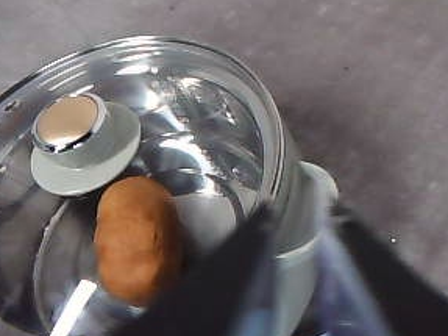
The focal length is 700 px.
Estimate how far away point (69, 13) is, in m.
0.823
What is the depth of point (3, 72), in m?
0.774
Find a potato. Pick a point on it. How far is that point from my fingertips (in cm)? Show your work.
Where the fingertips would meet: at (300, 213), depth ≈ 13.4 cm
Potato: at (136, 238), depth ≈ 46.4 cm
Ahead = object depth - fingertip depth = 46.4 - 13.4 = 33.0 cm
Right of the fingertips ≈ -10.8 cm
Down from the fingertips ≈ 8.0 cm
Distance = √(ahead² + right² + down²) = √(33.0² + (-10.8)² + 8.0²) = 35.6 cm
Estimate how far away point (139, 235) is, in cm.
46.6
